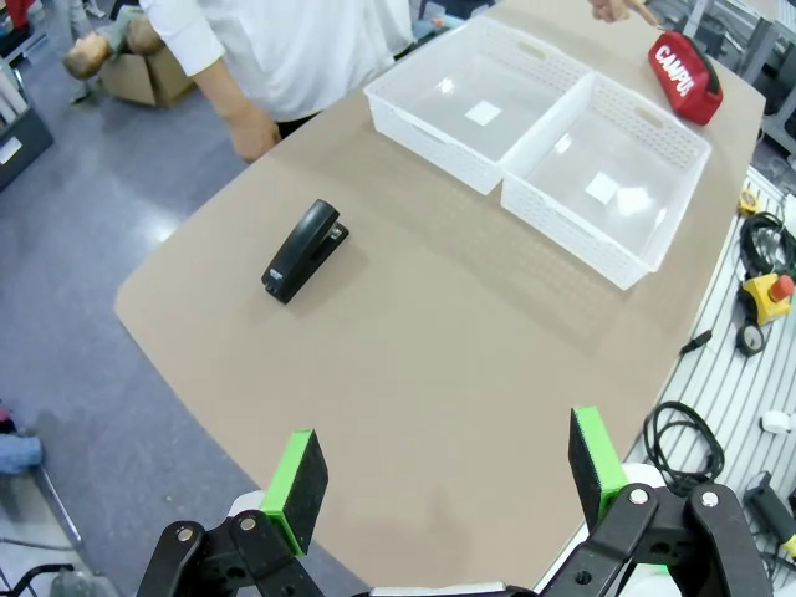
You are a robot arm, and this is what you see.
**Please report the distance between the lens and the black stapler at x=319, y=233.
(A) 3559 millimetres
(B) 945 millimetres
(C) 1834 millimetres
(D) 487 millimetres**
D

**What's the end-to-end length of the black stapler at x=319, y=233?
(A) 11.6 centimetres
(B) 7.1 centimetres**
A

